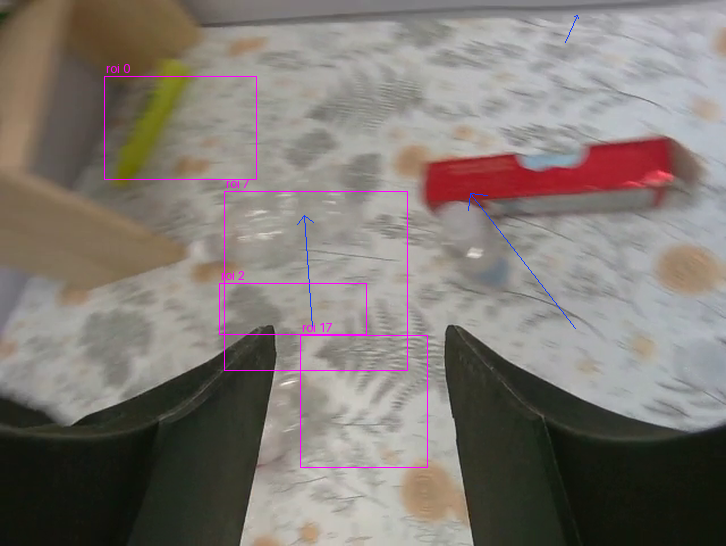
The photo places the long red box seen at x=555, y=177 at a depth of 13.5 inches.
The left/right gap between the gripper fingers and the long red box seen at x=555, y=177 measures 5.9 inches to the right.
